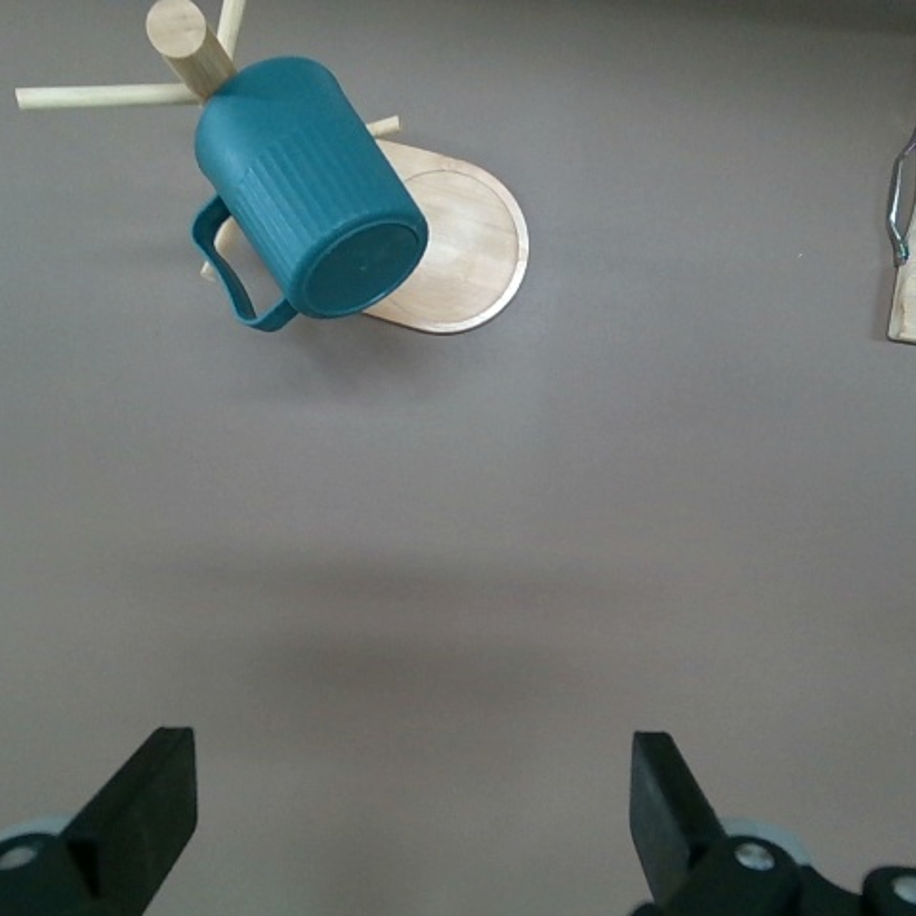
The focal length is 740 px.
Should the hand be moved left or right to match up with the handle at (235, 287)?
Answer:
Easy: left.
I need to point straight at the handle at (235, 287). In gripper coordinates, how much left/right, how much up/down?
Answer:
It's 10.9 cm left and 13.5 cm up in the gripper's frame.
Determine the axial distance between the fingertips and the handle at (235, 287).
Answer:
Close to 23.2 cm.
